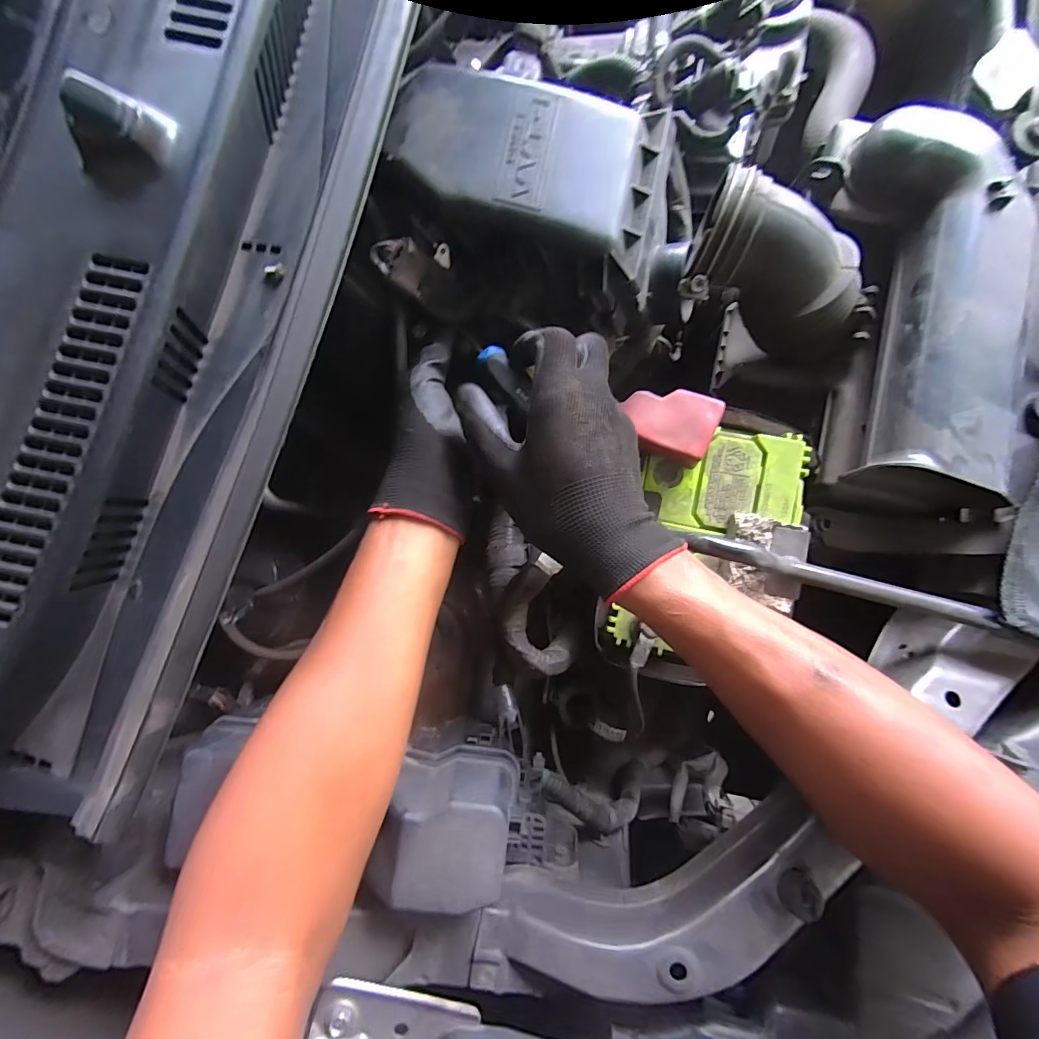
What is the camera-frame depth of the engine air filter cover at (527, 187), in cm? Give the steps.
Edges: (386, 133), (666, 216)
Real size parallel to the image plane ≈ 20.9 cm
Size in pixels = sqrt((666 - 386)^2 + (216 - 133)^2) = 292 px
Focal length ≈ 440 px
Distance = focal length * real size / size in pixels = 440 * 20.9 / 292 = 31.5 cm
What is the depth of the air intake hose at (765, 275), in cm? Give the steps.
Edges: (708, 211), (866, 331)
Real size parallel to the image plane ≈ 15.4 cm
Size in pixels = sqrt((866 - 708)^2 + (331 - 211)^2) = 198 px
Distance = focal length * real size / size in pixels = 440 * 15.4 / 198 = 34.2 cm
